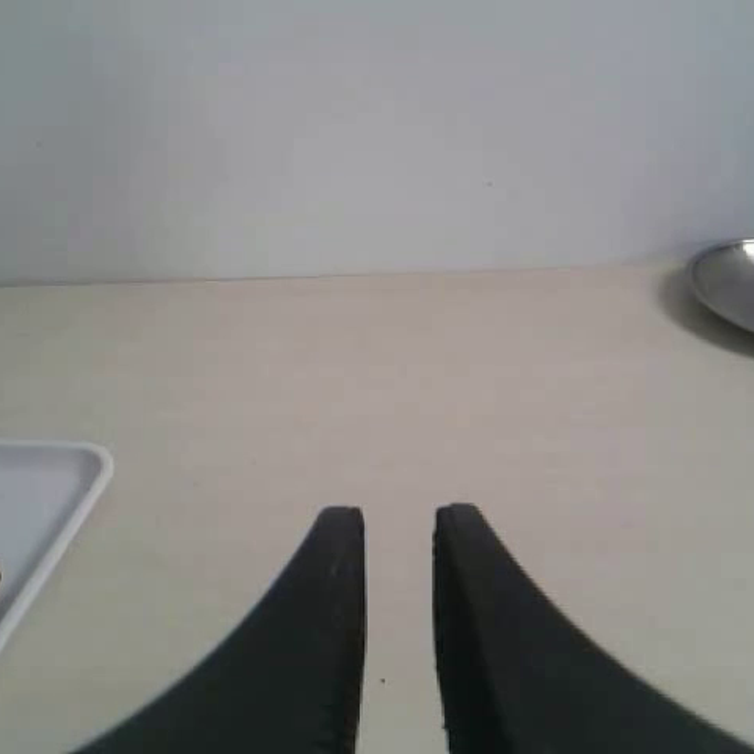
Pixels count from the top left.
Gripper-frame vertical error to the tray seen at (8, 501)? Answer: 0.156m down
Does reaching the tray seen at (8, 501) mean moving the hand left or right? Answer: left
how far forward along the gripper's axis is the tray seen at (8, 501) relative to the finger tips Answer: 0.274m
